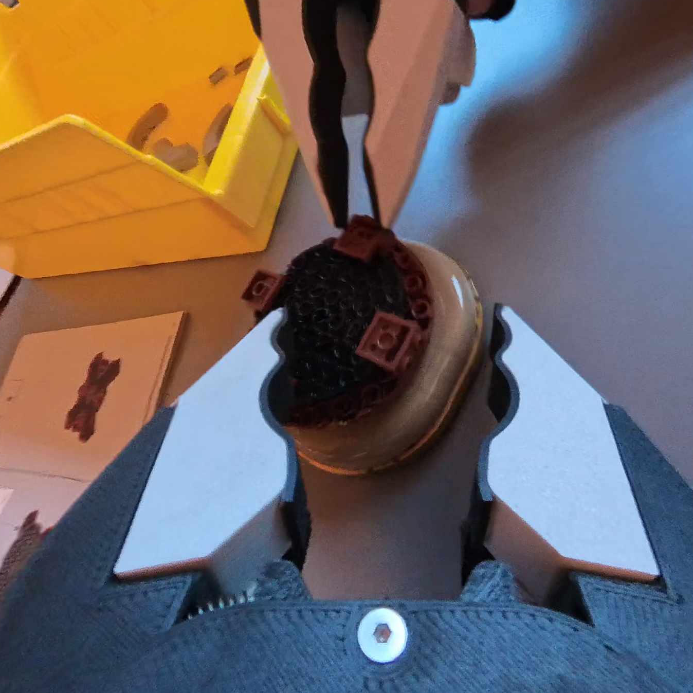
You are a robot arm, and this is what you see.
the point at [493, 29] depth value	8.6 inches
the yellow bin at [89, 195] depth value	8.4 inches
the round lego build at [345, 318] depth value	5.7 inches
the point at [382, 285] depth value	5.6 inches
the point at [690, 18] depth value	6.2 inches
